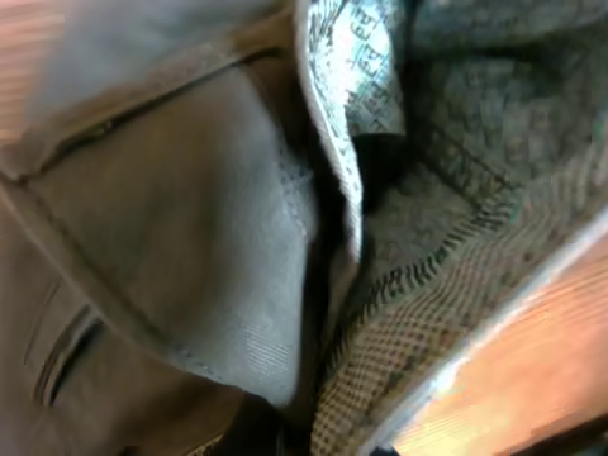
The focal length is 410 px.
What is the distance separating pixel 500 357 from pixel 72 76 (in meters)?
0.397

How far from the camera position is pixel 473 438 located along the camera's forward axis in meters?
0.399

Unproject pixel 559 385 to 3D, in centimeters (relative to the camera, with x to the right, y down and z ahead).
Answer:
(26.4, 16.3, 41.8)

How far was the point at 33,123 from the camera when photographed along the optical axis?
0.692 feet

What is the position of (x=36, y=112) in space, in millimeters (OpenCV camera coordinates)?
(-137, -59, 210)

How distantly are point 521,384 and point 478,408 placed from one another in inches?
2.03

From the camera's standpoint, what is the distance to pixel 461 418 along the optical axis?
0.385 meters

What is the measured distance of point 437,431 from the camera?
1.242 ft

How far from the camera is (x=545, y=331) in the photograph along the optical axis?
38.7 cm

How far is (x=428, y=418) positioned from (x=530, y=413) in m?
0.129

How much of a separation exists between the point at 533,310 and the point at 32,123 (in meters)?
0.408

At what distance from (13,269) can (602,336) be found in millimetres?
515

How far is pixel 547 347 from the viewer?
39.5 centimetres

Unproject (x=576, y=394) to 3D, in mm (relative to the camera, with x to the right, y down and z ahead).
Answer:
(294, 180, 434)

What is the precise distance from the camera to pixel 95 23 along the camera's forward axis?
0.208 metres

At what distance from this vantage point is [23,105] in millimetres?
208

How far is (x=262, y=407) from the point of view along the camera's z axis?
68 millimetres

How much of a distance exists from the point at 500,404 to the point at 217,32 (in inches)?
16.04
